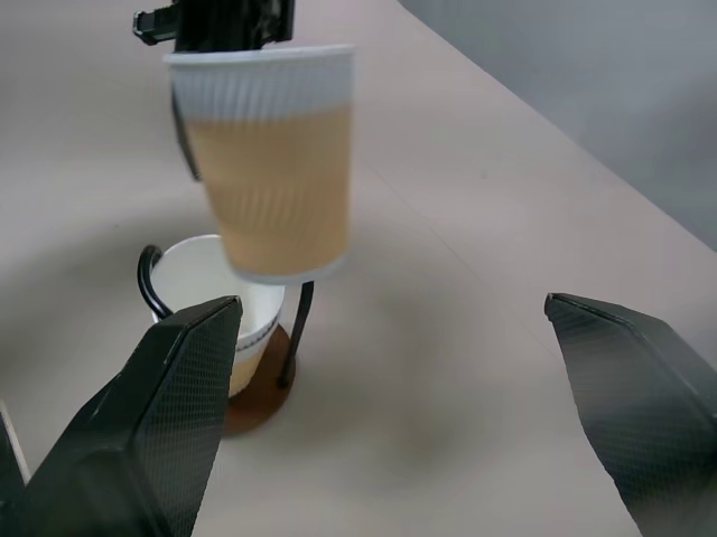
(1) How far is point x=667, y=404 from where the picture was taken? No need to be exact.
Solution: Roughly 0.07 meters from the viewpoint.
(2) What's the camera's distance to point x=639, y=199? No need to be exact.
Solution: It's about 0.63 meters away.
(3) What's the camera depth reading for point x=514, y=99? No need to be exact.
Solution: Roughly 0.76 meters from the viewpoint.
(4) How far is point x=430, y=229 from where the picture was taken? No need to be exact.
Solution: Approximately 0.48 meters.
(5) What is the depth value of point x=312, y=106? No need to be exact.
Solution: Estimated at 0.16 meters.
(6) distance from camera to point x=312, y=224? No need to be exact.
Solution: Approximately 0.19 meters.
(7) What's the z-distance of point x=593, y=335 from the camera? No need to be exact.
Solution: I'd say 0.08 meters.
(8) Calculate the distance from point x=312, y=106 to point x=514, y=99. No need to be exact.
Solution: Around 0.71 meters.
